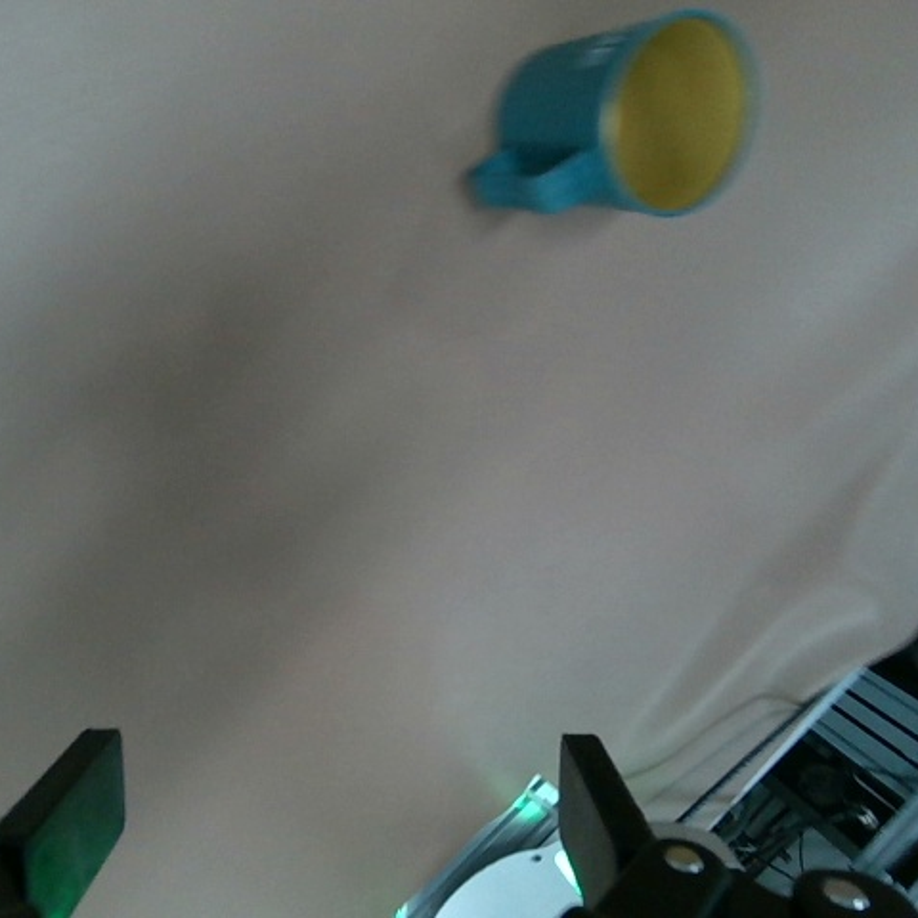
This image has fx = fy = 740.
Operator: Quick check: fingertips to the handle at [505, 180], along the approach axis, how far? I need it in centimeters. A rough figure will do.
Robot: Still 20 centimeters.
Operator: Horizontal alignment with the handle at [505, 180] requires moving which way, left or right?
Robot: I'd say right.
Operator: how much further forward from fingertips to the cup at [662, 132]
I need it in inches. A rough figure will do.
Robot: Something like 8 inches.
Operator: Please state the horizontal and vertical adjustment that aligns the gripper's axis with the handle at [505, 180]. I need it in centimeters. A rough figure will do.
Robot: Move 6 centimeters right and 18 centimeters up.
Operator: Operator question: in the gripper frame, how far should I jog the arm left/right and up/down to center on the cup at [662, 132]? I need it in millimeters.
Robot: Go 142 millimeters right and 207 millimeters up.
